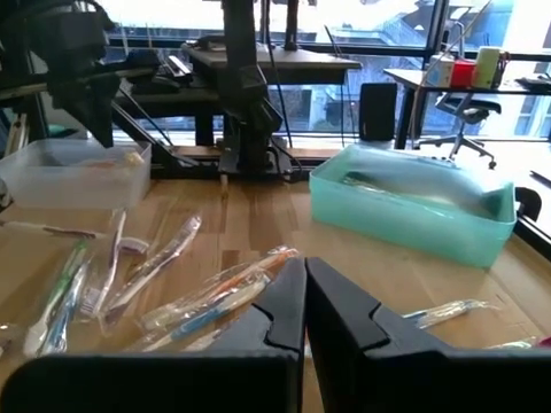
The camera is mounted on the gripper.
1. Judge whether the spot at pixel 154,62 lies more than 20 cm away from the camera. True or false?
True.
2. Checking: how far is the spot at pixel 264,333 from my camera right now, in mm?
About 63 mm.
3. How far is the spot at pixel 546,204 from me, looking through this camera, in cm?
Roughly 256.1 cm from the viewpoint.
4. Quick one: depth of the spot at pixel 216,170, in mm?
Looks like 645 mm.
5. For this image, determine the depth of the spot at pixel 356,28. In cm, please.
Looks like 331.6 cm.
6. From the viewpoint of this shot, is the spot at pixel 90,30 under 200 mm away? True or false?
False.
